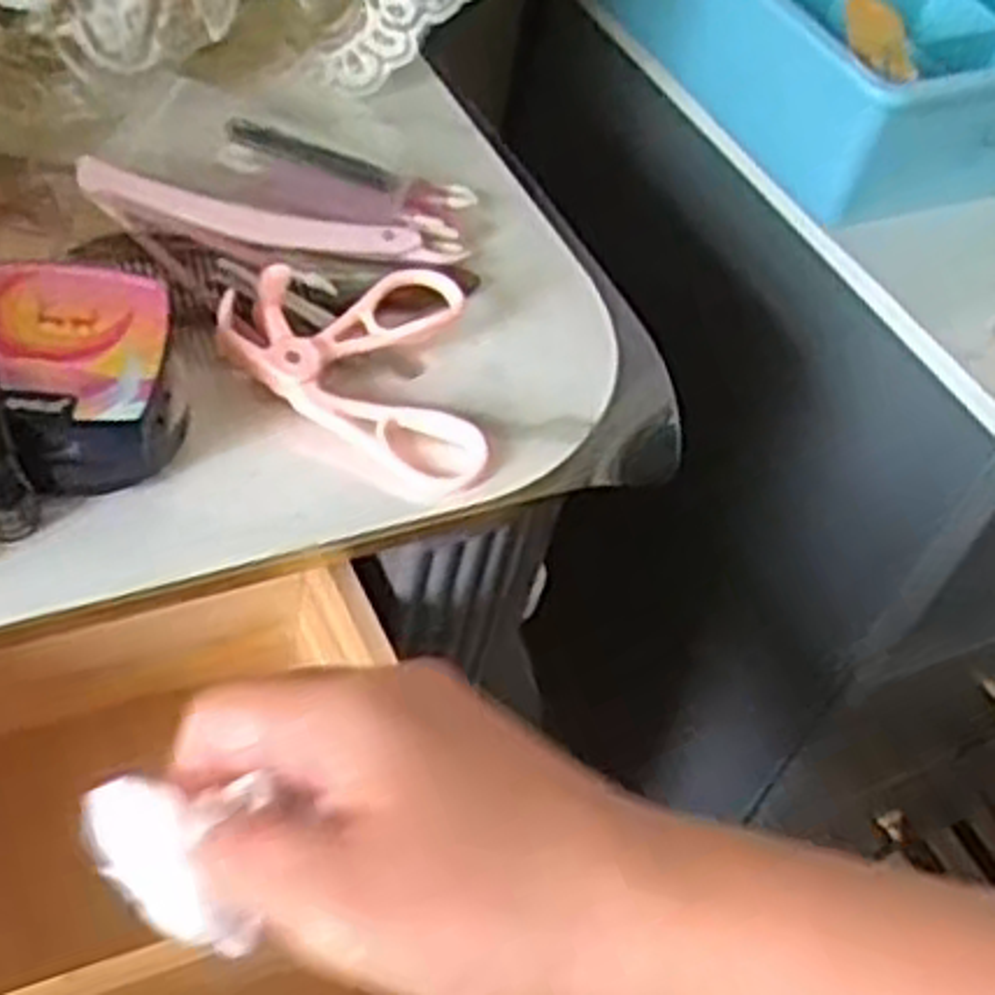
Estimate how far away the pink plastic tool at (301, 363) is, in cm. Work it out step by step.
Edges: (215, 312), (462, 312)
Real size parallel to the image plane ≈ 8.0 cm
Size in pixels = 462 - 215 = 247 px
Focal length ≈ 1300 px
Distance = focal length * real size / size in pixels = 1300 * 8.0 / 247 = 42.1 cm
